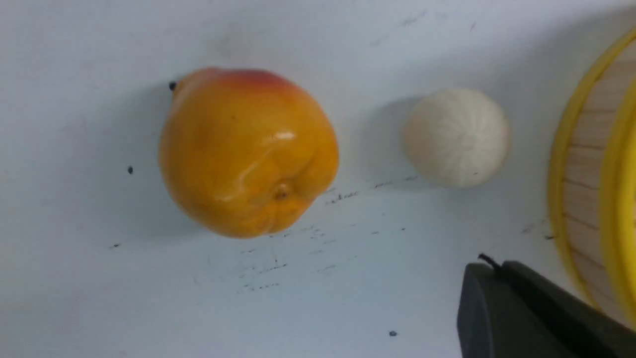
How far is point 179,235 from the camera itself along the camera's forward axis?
0.272 m

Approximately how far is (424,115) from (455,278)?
98 millimetres

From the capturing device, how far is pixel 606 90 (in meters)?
0.224

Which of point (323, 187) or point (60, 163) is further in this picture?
point (60, 163)

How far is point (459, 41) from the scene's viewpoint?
25.6 cm

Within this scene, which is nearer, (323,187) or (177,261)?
(323,187)

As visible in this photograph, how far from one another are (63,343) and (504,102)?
0.304m

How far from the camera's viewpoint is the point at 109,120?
0.271 meters

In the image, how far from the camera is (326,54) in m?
0.261

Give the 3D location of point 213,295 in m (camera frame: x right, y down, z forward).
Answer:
(-0.065, 0.067, 0.273)

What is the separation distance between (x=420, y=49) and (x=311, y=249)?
0.132 metres

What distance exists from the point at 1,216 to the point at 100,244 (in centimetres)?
6.6

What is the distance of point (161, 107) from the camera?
26.9 centimetres

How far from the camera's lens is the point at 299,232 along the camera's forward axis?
266mm

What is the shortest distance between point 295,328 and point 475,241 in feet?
0.386

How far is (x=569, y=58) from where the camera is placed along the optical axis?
0.251m

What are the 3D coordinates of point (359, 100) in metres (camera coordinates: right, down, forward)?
(0.023, -0.049, 0.260)

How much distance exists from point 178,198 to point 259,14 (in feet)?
0.414

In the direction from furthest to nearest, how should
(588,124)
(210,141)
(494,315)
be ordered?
(588,124), (210,141), (494,315)

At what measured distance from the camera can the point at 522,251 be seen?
0.258 m

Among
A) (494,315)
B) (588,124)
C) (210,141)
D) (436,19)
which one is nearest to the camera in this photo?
(494,315)

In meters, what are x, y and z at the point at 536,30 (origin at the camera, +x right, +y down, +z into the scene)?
(0.121, -0.086, 0.253)

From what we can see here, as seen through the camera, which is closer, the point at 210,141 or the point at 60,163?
the point at 210,141
